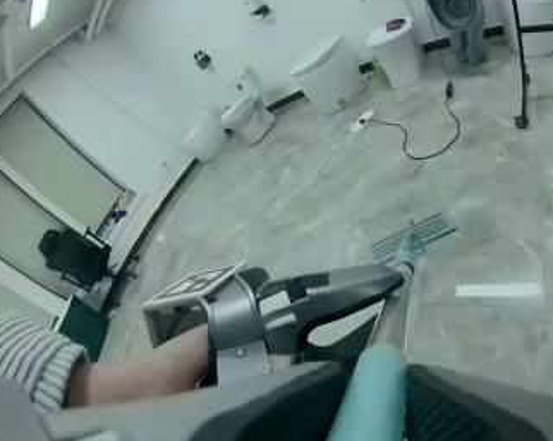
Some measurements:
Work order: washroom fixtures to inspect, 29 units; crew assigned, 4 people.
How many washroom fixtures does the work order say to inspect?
29 units

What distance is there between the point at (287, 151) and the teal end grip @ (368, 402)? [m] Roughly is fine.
2.2 m

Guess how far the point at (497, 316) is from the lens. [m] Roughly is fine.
0.5 m

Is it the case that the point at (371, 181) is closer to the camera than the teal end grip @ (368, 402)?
No

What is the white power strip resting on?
the grey floor

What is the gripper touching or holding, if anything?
a long-handled floor-cleaning tool

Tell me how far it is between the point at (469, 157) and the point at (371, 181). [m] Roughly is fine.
0.5 m

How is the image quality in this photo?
The picture is somewhat soft and blurry, with a cool greenish tint.

